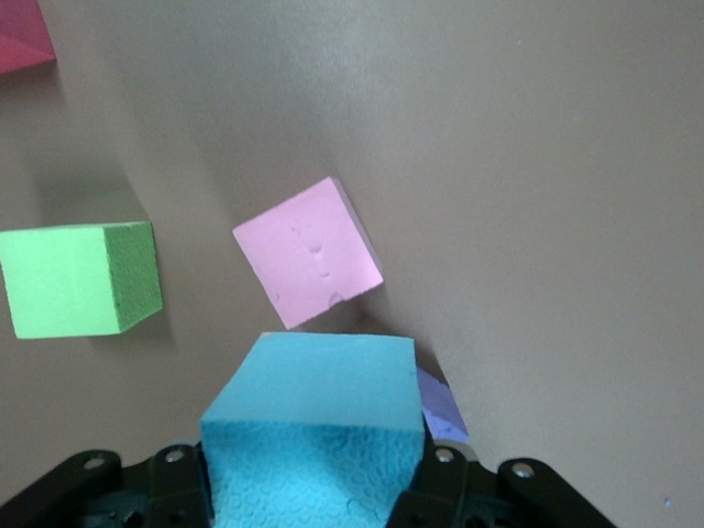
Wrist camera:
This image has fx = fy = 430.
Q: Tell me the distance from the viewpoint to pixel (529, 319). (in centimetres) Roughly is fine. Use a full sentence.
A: The estimated depth of pixel (529, 319) from the camera is 29 centimetres.
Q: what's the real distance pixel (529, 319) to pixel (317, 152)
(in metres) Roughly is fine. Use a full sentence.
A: Going straight from pixel (529, 319) to pixel (317, 152) covers 0.18 metres.
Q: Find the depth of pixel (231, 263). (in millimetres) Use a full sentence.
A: Seen from the camera, pixel (231, 263) lies at a depth of 288 millimetres.
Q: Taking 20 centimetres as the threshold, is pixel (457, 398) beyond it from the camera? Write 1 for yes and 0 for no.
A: 1
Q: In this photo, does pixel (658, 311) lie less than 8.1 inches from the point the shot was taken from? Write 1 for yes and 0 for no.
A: 0
